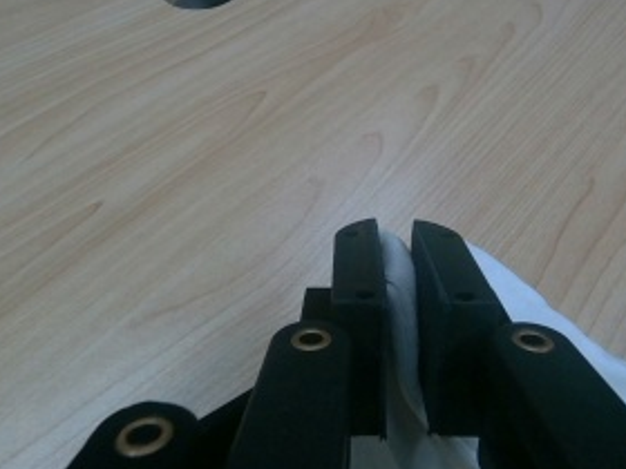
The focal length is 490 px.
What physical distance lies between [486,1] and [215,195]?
0.223 metres

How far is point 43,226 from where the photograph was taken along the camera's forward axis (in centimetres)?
21.0

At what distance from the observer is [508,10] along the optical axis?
0.299m

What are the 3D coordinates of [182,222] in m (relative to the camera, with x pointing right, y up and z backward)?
(-0.055, 0.005, -0.210)

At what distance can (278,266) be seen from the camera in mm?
197

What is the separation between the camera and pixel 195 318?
0.186 metres

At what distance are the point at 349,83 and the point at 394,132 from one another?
0.042 metres

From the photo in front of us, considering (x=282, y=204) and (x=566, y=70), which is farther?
(x=566, y=70)

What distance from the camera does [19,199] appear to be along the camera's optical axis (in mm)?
218

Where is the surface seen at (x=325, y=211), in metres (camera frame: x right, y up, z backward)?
(0.006, 0.010, -0.213)

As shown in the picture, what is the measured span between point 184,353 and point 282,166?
0.310 ft

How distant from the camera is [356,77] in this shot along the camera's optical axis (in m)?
0.263

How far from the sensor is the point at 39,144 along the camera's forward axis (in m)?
0.236

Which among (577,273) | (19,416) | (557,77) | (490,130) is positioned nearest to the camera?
(19,416)

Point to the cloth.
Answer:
(568, 333)

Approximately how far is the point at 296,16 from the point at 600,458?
0.295m

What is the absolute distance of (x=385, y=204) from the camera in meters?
0.214

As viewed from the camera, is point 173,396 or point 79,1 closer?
point 173,396
